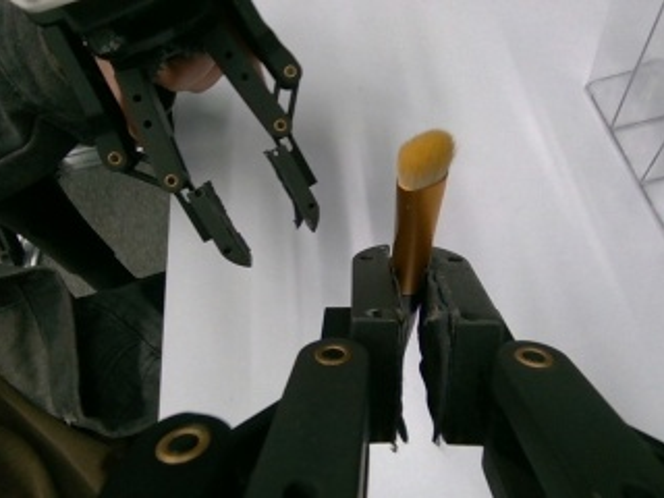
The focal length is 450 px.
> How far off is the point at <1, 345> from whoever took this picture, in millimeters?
About 339 millimeters
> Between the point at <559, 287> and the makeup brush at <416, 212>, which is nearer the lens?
The makeup brush at <416, 212>
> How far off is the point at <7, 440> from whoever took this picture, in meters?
About 0.311 meters
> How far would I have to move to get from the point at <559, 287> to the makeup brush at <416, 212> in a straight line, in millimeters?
About 186 millimeters
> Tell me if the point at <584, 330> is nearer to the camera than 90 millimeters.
No
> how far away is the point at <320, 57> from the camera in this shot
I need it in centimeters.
About 35.5 centimeters
